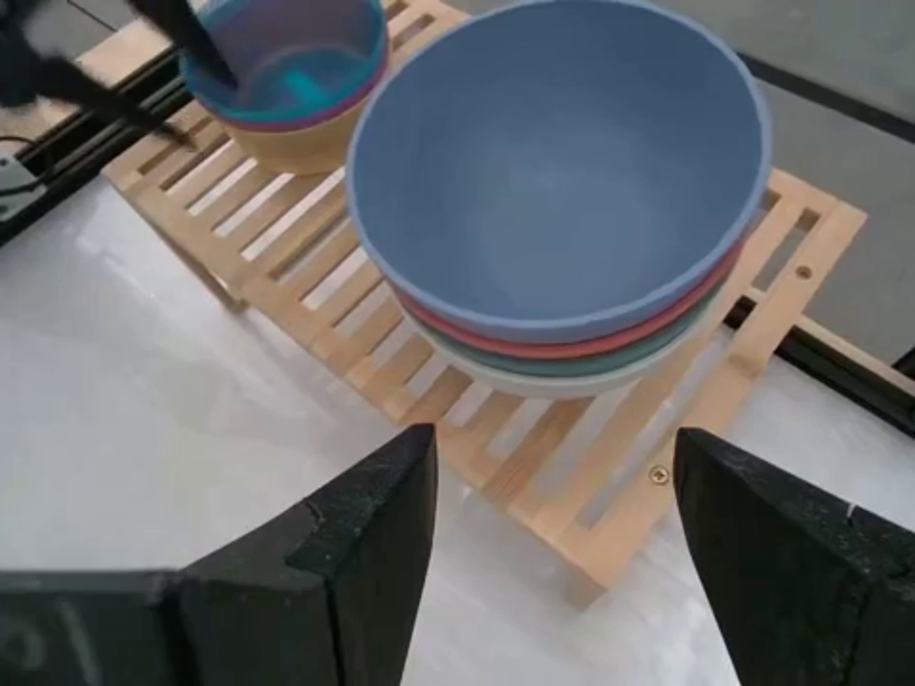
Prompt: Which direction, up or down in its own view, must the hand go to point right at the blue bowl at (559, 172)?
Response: Aiming the end effector at the blue bowl at (559, 172) requires, in the camera image, a move up.

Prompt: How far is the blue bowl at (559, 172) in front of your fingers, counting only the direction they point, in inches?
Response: Along the tool axis, the blue bowl at (559, 172) sits beyond the tool tip by 7.6 inches.

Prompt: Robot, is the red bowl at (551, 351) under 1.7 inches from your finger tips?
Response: no

